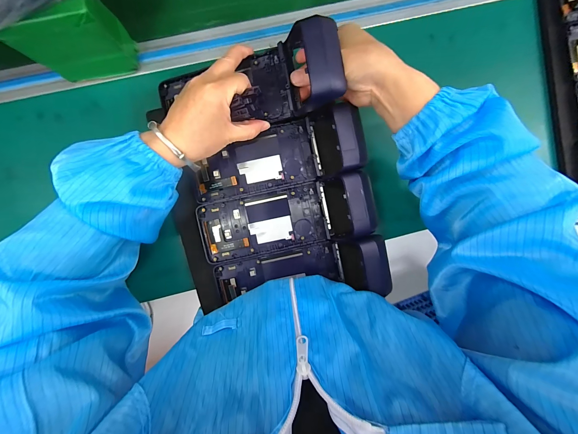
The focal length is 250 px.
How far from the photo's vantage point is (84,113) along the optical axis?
13.22 inches

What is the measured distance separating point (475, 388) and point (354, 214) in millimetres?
177

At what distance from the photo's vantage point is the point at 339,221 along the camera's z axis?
0.338 m

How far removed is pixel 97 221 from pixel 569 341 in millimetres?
373

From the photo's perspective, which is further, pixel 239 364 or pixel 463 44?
pixel 463 44

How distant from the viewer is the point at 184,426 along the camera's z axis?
0.190m

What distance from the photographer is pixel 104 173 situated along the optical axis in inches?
8.41

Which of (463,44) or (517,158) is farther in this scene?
(463,44)

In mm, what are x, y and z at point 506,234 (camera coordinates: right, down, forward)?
(192, 16, 218)

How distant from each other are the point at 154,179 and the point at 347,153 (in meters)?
0.206

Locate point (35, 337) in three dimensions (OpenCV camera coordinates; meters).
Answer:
(-0.196, 0.093, 0.191)

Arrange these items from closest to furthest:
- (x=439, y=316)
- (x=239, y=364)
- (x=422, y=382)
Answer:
1. (x=422, y=382)
2. (x=239, y=364)
3. (x=439, y=316)

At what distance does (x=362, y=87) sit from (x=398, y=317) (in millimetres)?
232

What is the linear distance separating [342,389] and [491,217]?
0.202 meters

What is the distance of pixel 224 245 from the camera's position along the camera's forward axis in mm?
327

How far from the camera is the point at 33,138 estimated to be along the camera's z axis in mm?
336

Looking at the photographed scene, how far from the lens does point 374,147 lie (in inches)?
13.39

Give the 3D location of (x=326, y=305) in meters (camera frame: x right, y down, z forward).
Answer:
(0.039, 0.091, 0.254)

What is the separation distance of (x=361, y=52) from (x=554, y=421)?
0.311 meters

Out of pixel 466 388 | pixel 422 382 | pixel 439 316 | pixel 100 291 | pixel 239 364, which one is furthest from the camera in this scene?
pixel 439 316

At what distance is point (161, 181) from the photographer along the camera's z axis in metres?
0.241

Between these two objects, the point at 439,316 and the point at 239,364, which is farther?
the point at 439,316

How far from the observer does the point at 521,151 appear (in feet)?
0.703
